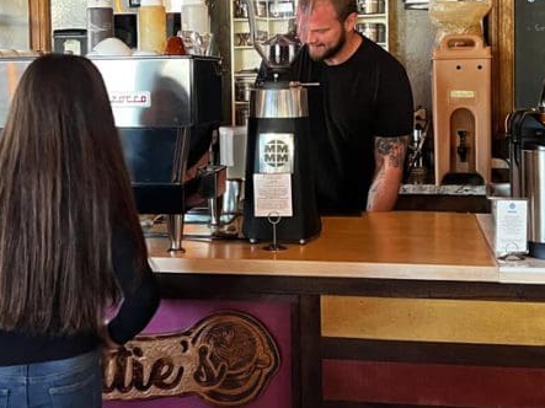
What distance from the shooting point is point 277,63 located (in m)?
2.25

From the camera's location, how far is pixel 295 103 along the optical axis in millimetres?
2228

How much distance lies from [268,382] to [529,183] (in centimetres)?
77

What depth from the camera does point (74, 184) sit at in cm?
161

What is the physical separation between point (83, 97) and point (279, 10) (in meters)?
2.46

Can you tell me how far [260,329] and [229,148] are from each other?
547mm

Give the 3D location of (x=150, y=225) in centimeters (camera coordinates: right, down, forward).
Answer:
(-34, 6, 251)

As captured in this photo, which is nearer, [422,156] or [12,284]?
[12,284]

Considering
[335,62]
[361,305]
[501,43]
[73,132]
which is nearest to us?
[73,132]

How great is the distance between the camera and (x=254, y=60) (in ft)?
15.4

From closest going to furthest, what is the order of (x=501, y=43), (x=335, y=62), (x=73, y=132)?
(x=73, y=132)
(x=335, y=62)
(x=501, y=43)

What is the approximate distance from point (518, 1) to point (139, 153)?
268cm

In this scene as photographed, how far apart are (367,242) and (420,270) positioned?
0.27 metres

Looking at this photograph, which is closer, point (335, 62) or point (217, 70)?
point (217, 70)

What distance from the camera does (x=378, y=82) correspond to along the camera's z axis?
3184mm

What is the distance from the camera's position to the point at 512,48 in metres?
4.28

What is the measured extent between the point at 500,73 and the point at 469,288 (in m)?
2.43

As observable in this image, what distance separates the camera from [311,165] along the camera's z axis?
233cm

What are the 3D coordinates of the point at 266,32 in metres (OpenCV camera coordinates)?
(-0.02, -0.54, 2.80)

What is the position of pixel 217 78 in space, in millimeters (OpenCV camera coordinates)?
(-147, -333, 2362)

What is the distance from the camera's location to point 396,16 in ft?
15.1

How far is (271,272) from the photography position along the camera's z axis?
2139mm
